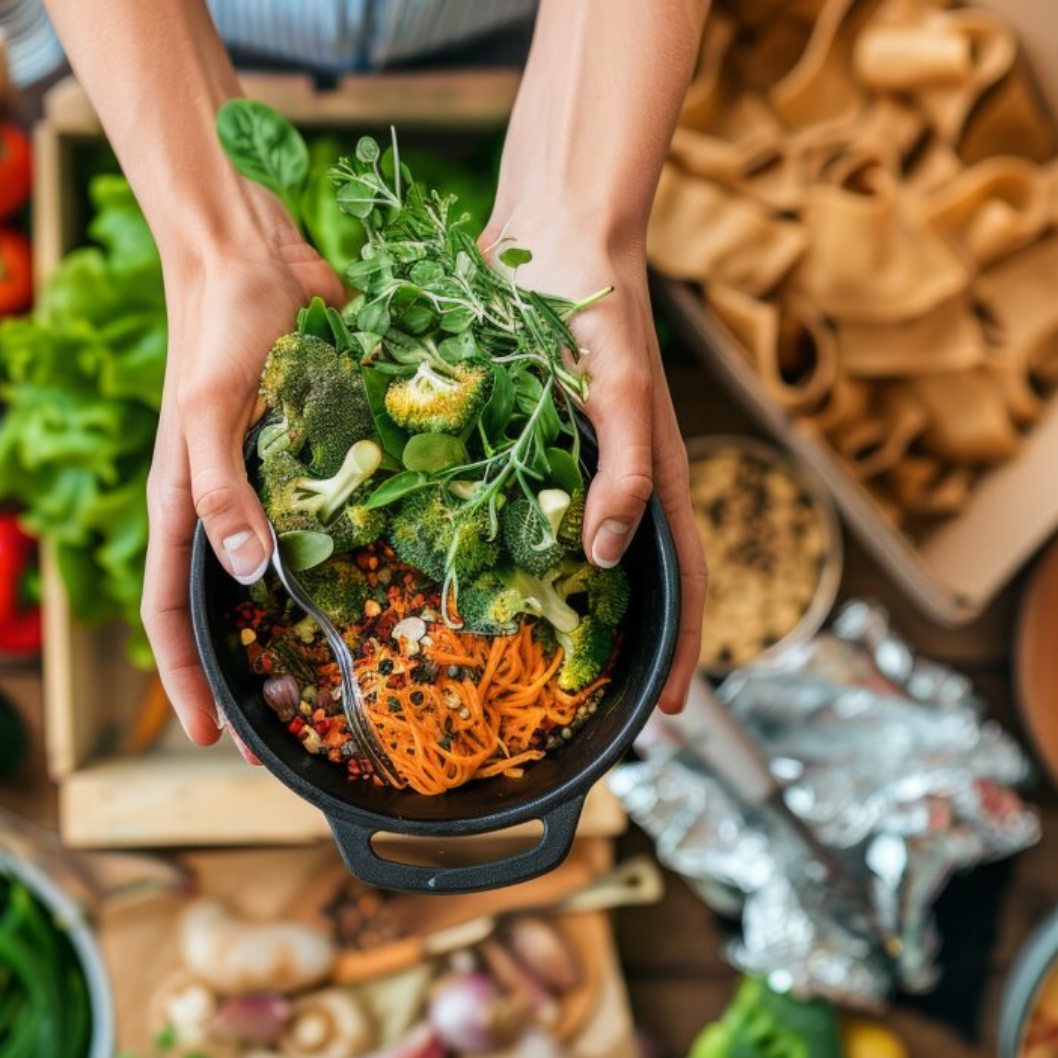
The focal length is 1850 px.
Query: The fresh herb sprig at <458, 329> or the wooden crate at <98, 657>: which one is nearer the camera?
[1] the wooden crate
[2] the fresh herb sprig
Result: [2]
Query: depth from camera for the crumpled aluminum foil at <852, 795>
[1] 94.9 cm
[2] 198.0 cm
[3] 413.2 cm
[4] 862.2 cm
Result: [1]
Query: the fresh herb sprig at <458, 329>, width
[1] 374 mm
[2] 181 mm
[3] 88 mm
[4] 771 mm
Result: [3]
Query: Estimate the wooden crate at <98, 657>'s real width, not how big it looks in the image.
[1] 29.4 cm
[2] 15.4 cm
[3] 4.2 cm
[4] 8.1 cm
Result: [1]
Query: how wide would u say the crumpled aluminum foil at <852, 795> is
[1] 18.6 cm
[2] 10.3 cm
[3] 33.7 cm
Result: [1]
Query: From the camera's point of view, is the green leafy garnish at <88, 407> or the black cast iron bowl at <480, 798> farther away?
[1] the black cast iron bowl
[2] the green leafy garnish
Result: [2]
